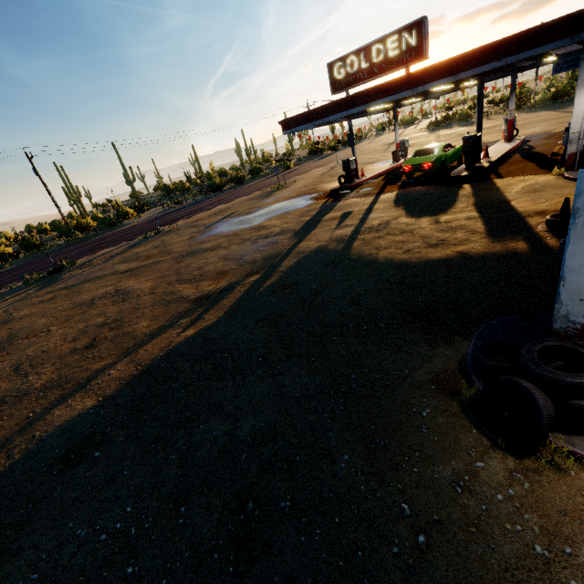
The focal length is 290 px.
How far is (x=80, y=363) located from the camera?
732 cm

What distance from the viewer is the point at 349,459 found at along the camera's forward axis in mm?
3521

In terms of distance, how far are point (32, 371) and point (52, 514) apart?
5078 millimetres

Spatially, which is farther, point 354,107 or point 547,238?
point 354,107

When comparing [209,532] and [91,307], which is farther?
[91,307]

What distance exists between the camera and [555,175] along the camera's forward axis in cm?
1075

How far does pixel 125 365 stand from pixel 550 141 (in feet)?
78.2

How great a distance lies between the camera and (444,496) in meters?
2.92

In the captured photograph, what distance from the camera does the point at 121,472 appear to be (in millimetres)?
4207

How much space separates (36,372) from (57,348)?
3.48 feet

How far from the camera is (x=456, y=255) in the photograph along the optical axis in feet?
23.7

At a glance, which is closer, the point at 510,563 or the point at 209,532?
the point at 510,563

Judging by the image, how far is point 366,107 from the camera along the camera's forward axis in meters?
14.2

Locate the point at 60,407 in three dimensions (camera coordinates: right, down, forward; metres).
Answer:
(-4.70, 2.34, 5.93)

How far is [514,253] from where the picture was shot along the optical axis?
21.6 ft

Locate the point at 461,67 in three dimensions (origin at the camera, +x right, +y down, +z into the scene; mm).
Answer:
(6485, -8583, 11188)

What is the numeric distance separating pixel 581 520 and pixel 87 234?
116 feet

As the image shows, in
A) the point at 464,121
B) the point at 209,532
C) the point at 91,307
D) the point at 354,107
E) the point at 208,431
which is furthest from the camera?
the point at 464,121

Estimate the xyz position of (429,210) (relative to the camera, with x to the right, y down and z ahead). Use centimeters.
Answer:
(525, -312, 1116)

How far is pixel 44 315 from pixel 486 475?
14.2 metres

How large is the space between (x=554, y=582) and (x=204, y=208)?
89.1 ft

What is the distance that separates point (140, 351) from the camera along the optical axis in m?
7.11

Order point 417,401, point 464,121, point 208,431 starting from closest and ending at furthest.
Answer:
point 417,401, point 208,431, point 464,121
